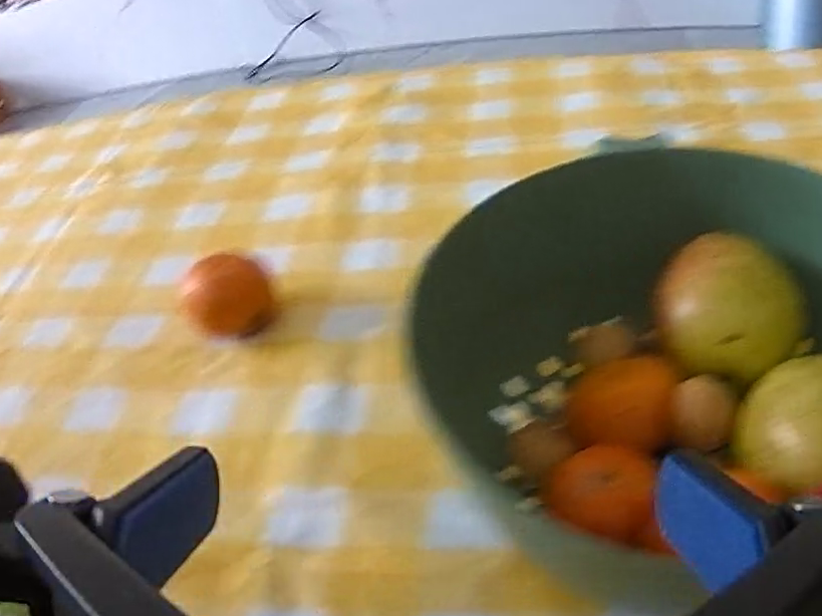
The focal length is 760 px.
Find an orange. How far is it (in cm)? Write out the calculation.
Pixel: (620, 402)
Endpoints: (570, 394), (673, 407)
Size in pixels = sqrt((673 - 570)^2 + (407 - 394)^2) = 104 px
Actual size ≈ 3.9 cm
Depth = focal length * actual size / size in pixels = 760 * 3.9 / 104 = 28.5 cm
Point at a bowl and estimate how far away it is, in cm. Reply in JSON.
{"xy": [570, 249], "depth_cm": 31.3}
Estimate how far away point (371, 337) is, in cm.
36.1
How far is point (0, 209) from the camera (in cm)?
54.1
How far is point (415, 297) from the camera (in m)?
0.252
